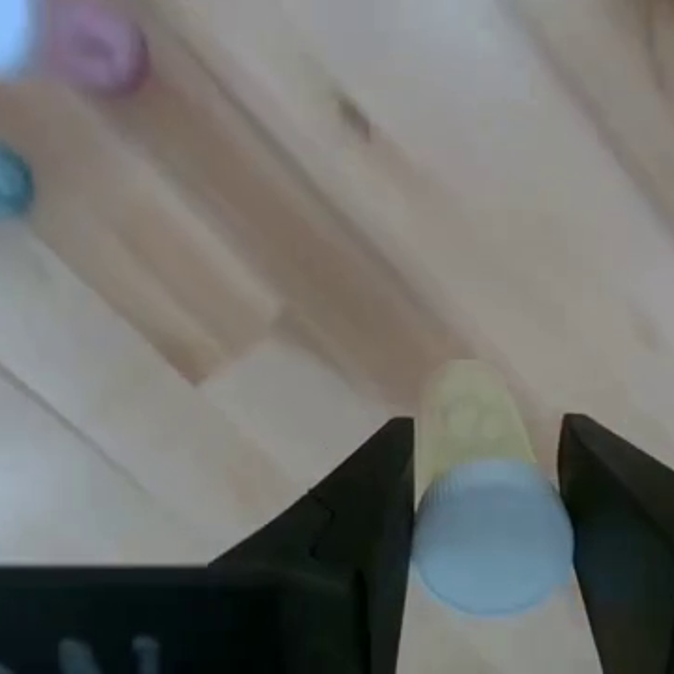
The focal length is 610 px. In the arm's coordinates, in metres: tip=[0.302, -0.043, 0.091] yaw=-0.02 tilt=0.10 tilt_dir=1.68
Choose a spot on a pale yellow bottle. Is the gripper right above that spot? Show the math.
Pale yellow bottle: pixel (470, 491)
Spot straight below the gripper: (483, 443)
Offset right in the picture ≈ -0.003 m
Offset up in the picture ≈ 0.002 m
Picture right, in the arm's axes = (cos(yaw), sin(yaw)) = (cos(-0.02), sin(-0.02)) = (1.000, -0.020)
Picture up, in the arm's axes = (-sin(yaw), cos(yaw)) = (0.020, 1.000)
Move = offset right * picture right + offset up * picture up = -0.003 * (1.000, -0.020) + 0.002 * (0.020, 1.000) = (-0.003, 0.002) m
New position = tip + move = (0.302, -0.043) + (-0.003, 0.002) = (0.299, -0.041) m
Length of the move = sqrt((-0.003)^2 + 0.002^2) = 0.004 m
Lined up (within 0.02 m)? 0.004 < 0.02, so yes
